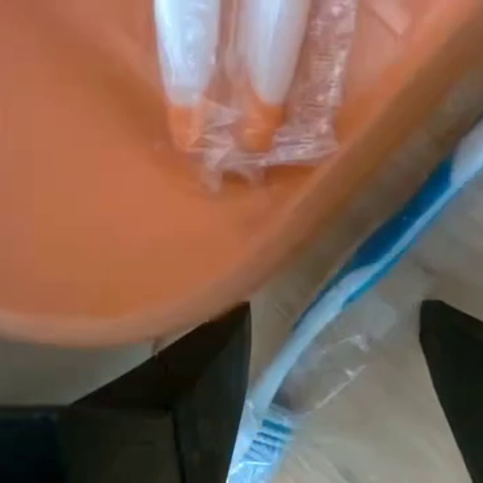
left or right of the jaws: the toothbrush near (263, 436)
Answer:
left
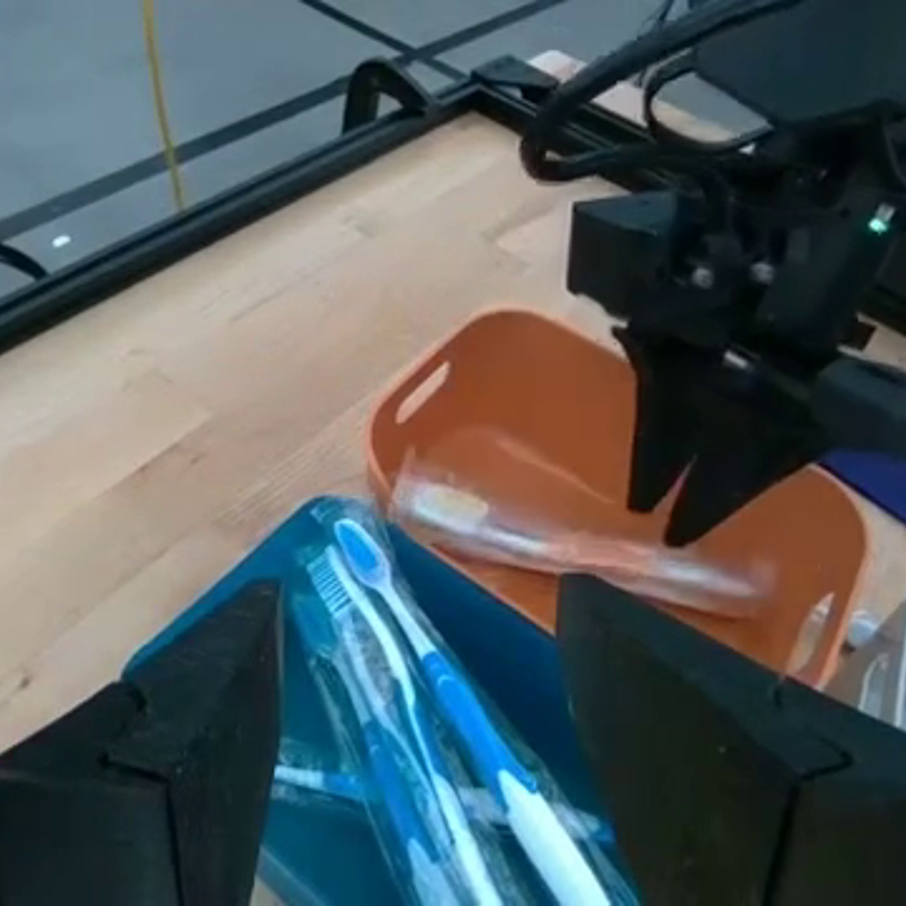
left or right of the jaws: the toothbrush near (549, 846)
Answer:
right
